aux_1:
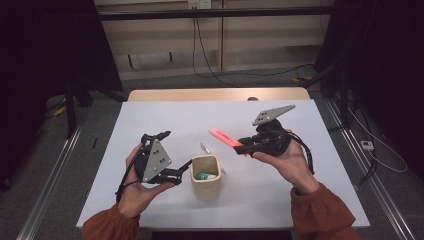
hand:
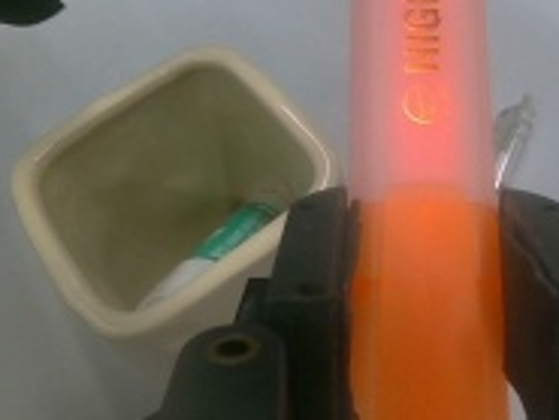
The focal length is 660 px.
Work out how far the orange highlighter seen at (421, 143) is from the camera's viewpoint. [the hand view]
3.5 inches or so.
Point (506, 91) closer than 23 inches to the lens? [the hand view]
yes
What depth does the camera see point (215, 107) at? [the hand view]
9.1 inches from the camera.
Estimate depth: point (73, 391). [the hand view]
Roughly 11.3 inches.
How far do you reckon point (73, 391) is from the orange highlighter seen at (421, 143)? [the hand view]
9.5 inches
